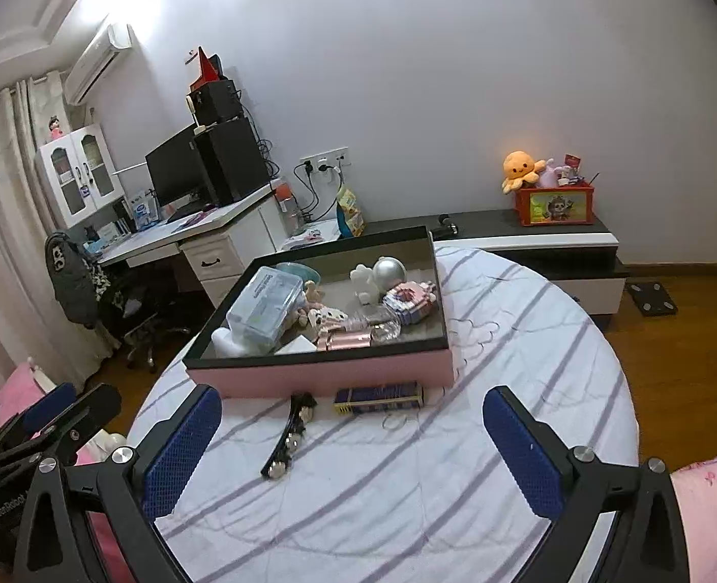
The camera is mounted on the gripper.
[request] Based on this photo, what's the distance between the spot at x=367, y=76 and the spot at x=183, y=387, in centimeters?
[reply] Approximately 133.2 centimetres.
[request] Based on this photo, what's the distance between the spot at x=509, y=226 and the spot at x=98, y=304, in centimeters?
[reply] Approximately 209.4 centimetres.
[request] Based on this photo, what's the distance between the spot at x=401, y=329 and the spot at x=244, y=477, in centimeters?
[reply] Approximately 22.0 centimetres.
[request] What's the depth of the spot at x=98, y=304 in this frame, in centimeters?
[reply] Approximately 131.1 centimetres.
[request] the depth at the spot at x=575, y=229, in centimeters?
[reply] Approximately 99.1 centimetres.
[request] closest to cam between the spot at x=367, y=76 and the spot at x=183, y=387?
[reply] The spot at x=183, y=387.
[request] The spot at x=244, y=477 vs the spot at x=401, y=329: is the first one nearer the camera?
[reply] Yep.
